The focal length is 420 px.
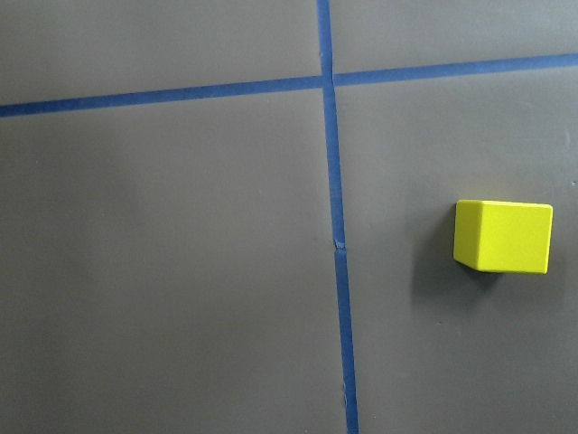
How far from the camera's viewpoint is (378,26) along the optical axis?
0.334 m

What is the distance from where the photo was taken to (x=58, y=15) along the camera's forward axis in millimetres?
345

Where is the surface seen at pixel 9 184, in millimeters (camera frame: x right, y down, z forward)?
(-237, -29, 354)

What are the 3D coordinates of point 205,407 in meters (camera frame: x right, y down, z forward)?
(-0.071, 0.160, 0.358)

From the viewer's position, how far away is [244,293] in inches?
13.81

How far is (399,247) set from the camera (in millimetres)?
343

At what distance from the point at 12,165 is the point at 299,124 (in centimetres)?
24.4

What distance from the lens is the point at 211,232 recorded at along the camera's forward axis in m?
0.349

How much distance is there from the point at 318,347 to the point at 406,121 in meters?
0.199

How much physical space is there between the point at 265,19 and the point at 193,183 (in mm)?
145

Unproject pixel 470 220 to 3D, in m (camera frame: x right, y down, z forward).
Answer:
(0.132, 0.000, 0.306)

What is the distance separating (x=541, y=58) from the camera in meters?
0.330

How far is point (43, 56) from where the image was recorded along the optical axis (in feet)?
1.139

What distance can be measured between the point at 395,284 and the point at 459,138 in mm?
128

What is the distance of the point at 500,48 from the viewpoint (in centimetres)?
33.1

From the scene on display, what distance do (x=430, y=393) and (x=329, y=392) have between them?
8.4 centimetres

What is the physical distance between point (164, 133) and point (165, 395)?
0.221 m

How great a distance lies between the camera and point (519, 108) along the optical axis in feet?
1.093
